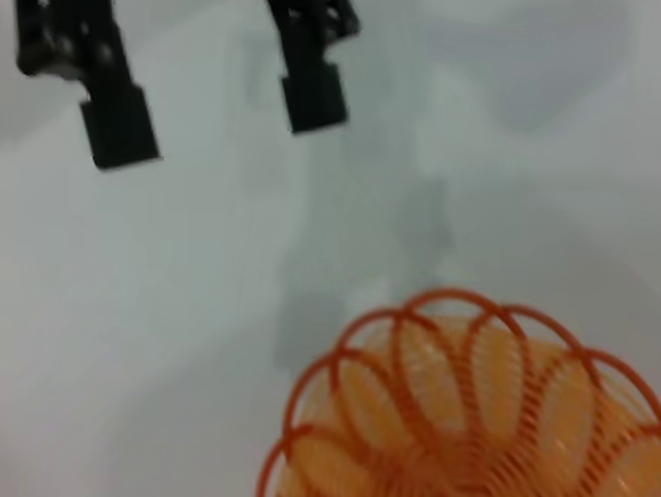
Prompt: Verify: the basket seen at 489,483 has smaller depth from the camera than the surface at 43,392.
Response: yep

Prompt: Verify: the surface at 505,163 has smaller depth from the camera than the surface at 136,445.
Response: nope

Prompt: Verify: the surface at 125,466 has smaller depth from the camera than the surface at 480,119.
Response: yep

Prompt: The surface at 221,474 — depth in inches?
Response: 13.4 inches

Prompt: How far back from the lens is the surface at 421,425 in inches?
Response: 12.4 inches

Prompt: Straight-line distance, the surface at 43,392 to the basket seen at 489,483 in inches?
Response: 6.6 inches

